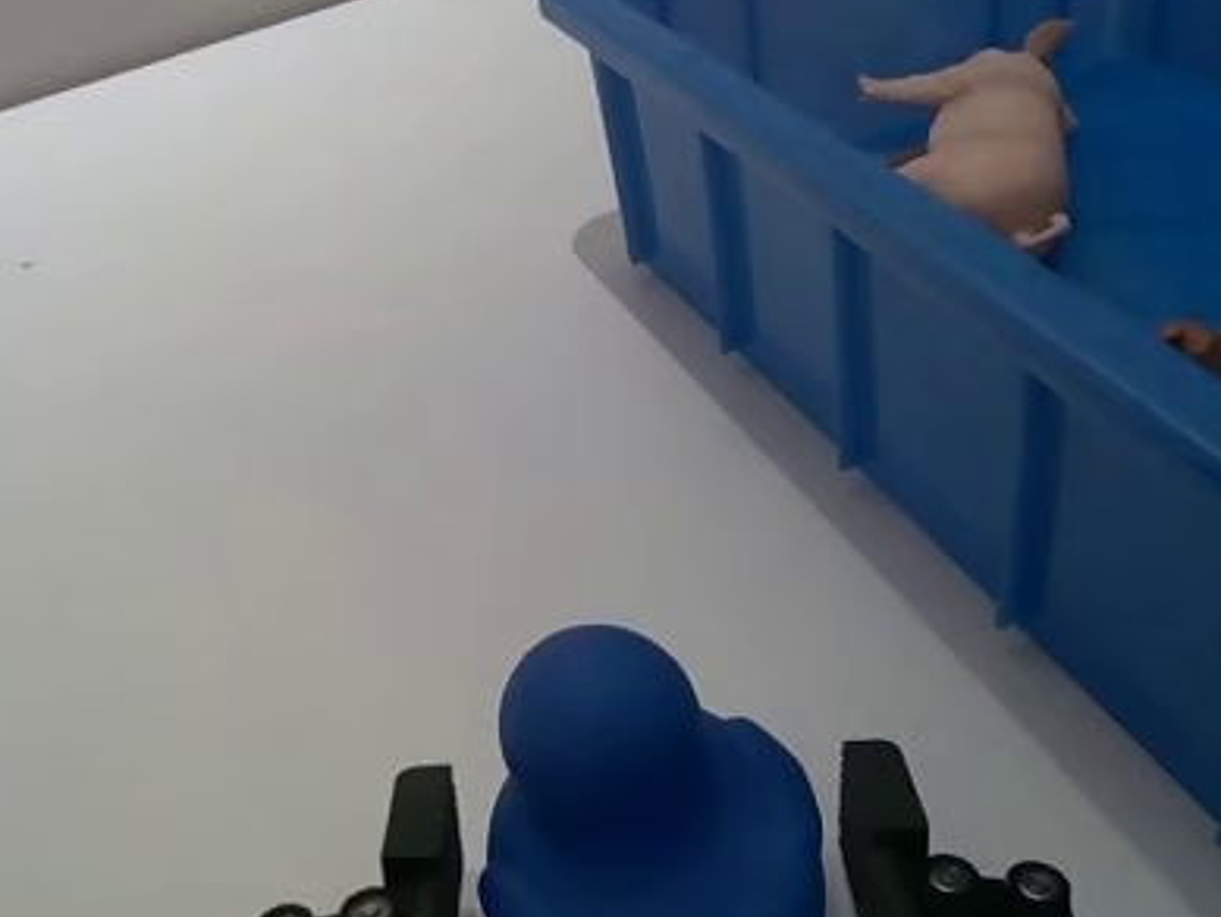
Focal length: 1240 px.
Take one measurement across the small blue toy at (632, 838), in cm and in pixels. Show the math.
True size ≈ 4.5 cm
Edges: (488, 838), (820, 838)
Apparent size = 820 - 488 = 332 px
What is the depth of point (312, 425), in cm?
28.2
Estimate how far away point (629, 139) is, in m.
0.28
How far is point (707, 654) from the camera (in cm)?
21.6
